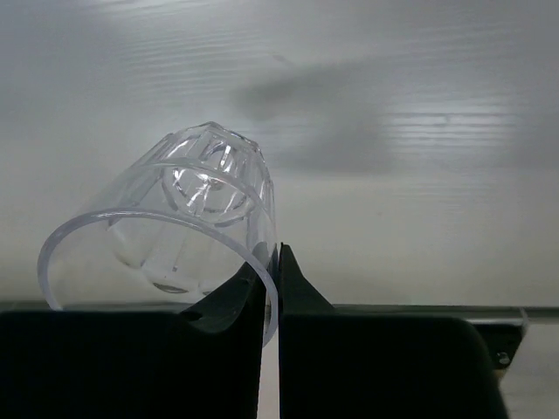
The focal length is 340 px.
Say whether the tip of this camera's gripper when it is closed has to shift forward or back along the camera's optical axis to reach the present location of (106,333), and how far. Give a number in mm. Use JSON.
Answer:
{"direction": "back", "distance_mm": 116}

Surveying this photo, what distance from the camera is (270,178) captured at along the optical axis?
10.40 inches

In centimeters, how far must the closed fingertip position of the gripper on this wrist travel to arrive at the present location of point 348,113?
12.2

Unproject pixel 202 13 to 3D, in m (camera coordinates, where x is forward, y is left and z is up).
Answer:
(0.198, 0.049, 0.113)

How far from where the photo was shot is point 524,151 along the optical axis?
0.766 feet

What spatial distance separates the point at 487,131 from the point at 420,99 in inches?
2.09

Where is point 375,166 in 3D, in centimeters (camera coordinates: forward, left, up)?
(25.1, -6.4, 3.0)

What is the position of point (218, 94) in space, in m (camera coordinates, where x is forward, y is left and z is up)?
(0.227, 0.045, 0.075)

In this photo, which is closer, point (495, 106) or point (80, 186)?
point (495, 106)

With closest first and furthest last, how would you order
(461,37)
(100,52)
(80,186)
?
(461,37), (100,52), (80,186)

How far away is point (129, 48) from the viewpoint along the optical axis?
0.699 ft

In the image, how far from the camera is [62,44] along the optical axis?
0.703 ft

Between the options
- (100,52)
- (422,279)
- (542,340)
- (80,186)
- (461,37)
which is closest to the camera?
(461,37)

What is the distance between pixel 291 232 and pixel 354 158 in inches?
3.46

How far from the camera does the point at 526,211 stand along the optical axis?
0.867 feet

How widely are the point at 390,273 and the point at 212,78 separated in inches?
8.97

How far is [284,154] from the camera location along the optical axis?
25.1 cm

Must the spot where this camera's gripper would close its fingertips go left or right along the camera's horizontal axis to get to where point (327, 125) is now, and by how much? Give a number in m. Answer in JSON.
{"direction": "right", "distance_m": 0.034}

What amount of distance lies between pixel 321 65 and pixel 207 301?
0.171 metres

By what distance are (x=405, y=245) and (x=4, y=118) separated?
0.330 m

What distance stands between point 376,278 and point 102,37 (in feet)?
0.946

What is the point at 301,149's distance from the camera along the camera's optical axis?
0.247 metres

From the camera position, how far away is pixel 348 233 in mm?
293

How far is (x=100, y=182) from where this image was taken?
0.923ft

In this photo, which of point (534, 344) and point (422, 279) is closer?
point (422, 279)

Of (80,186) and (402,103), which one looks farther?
(80,186)

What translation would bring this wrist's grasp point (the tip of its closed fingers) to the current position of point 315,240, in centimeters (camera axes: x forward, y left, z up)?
(15.2, -3.1, -1.0)
